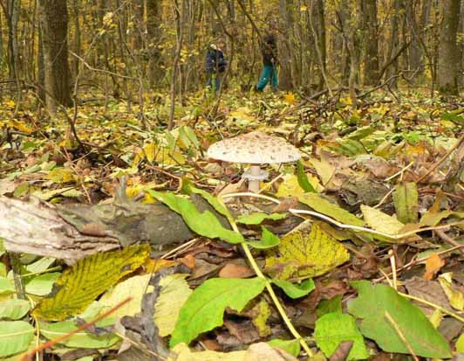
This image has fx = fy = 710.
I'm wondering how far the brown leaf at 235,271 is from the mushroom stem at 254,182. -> 0.320 m
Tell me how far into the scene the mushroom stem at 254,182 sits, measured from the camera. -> 1.091 m
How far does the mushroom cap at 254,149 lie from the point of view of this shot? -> 1.094 m
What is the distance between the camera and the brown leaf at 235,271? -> 0.788 m
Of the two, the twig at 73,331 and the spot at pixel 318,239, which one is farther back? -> the spot at pixel 318,239
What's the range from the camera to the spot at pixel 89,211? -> 0.815 m
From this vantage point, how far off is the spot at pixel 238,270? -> 0.788 m
